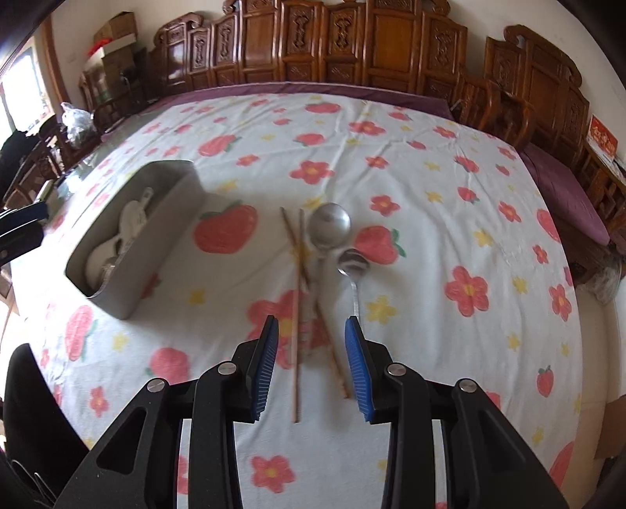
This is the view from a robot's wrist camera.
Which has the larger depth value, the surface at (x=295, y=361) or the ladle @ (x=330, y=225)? the ladle @ (x=330, y=225)
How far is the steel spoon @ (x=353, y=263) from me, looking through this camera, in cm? 22.9 cm
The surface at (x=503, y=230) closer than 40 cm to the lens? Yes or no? yes
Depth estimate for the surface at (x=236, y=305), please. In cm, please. 21.1 cm
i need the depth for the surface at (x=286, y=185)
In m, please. 0.301 m
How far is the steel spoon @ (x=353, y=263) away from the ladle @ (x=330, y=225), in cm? 4.6 cm
